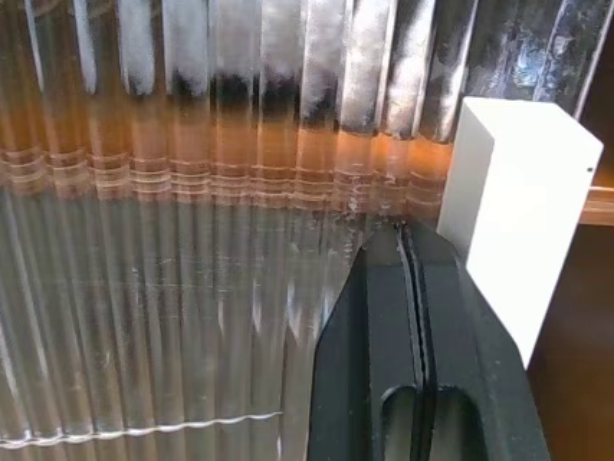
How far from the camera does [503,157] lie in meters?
0.08

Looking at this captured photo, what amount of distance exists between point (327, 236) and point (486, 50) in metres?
0.05

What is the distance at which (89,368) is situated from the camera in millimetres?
136

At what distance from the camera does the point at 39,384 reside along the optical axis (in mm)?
138

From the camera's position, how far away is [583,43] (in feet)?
0.32

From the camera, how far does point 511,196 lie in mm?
82

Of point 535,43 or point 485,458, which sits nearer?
point 485,458

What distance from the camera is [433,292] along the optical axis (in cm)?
7.7

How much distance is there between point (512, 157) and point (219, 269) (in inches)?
2.65

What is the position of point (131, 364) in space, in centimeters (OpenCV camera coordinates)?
(-4.0, 3.1, 13.7)

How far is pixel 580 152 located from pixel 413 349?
1.54 inches

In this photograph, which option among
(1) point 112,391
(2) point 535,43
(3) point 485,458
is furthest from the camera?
(1) point 112,391

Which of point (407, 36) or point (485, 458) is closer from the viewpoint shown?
point (485, 458)

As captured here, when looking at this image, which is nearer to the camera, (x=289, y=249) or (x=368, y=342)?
(x=368, y=342)

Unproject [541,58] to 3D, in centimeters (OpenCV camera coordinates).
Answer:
(4.3, -3.2, 10.0)

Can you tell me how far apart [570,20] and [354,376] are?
7.4 centimetres

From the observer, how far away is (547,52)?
9.9cm

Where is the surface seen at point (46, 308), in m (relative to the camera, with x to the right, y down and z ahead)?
(-0.055, 0.017, 0.126)

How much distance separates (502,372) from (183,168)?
0.07 metres

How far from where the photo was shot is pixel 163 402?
5.66 inches

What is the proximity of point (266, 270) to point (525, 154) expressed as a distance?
0.06 meters

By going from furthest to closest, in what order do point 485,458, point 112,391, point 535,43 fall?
point 112,391 > point 535,43 > point 485,458

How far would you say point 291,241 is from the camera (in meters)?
0.12
